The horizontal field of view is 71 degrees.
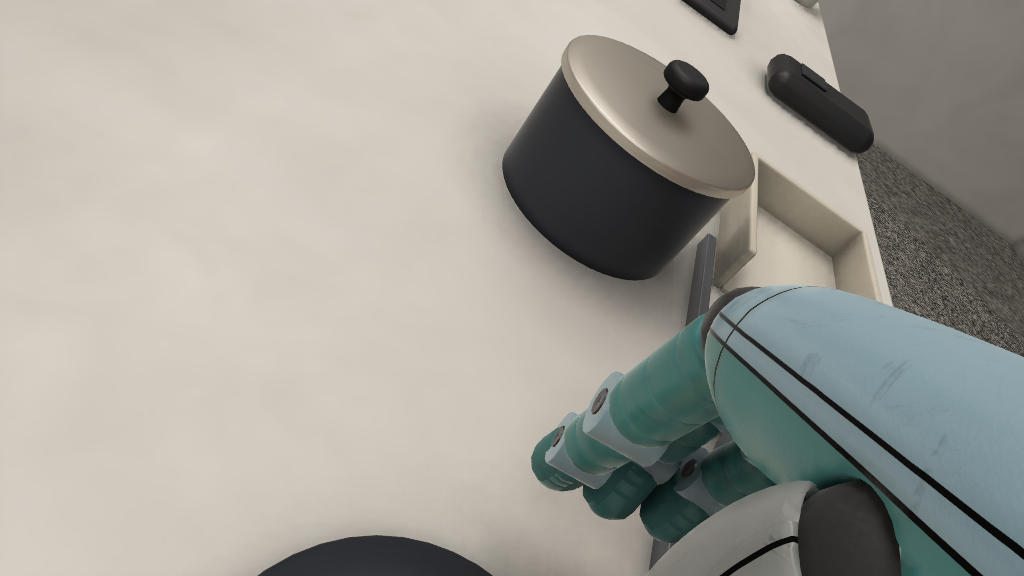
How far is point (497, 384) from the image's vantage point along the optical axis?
0.30 metres

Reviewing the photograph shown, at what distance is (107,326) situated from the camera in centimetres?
23.3

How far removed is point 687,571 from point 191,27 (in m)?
0.36

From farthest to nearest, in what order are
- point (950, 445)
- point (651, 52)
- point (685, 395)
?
point (651, 52)
point (685, 395)
point (950, 445)

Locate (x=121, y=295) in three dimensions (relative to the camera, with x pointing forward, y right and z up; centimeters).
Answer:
(24.3, -13.2, -0.3)

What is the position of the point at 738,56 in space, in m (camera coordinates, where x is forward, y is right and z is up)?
(0.846, 0.265, 0.271)

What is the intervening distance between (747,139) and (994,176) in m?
4.15

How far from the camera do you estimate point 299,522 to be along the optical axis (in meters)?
0.22

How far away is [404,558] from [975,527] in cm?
17.6

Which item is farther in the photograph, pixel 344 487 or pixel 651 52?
pixel 651 52

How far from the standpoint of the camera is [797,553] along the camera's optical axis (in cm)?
8.0

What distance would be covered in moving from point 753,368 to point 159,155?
26.3 cm

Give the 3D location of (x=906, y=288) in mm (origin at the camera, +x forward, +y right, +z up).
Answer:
(2832, 1548, -2)

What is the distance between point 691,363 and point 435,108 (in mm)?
311

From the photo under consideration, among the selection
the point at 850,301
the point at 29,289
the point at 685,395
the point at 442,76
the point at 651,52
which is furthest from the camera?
the point at 651,52

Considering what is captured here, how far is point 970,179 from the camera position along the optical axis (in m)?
4.04

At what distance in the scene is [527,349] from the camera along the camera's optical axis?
0.33 meters

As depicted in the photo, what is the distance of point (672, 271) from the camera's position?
17.36 inches

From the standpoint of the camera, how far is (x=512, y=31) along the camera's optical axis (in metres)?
0.56

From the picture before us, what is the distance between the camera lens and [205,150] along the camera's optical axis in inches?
12.09

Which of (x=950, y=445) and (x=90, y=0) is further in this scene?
(x=90, y=0)

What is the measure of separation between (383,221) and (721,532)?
0.27 meters

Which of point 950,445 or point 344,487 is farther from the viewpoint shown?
point 344,487
